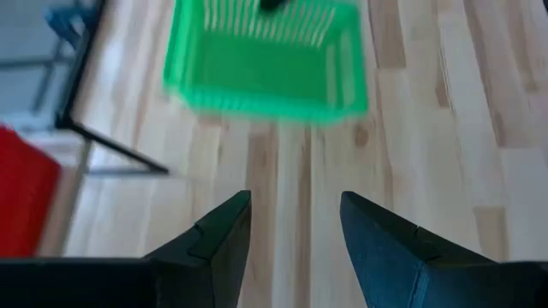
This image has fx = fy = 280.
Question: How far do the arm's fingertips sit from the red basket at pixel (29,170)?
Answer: 237 millimetres

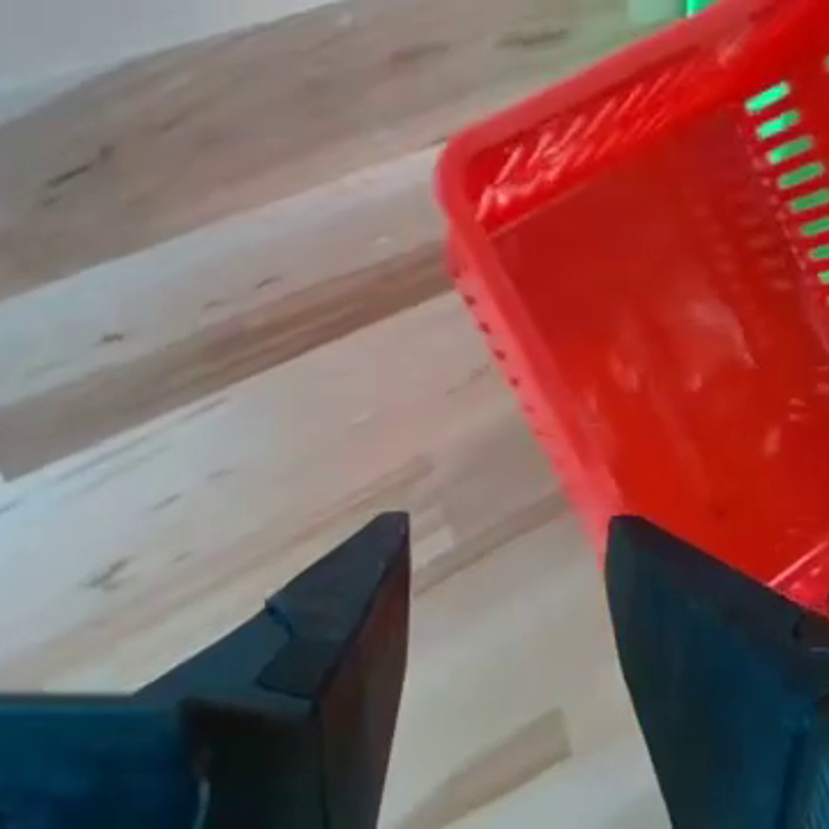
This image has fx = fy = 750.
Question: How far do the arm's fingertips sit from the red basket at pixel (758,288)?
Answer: 205 millimetres

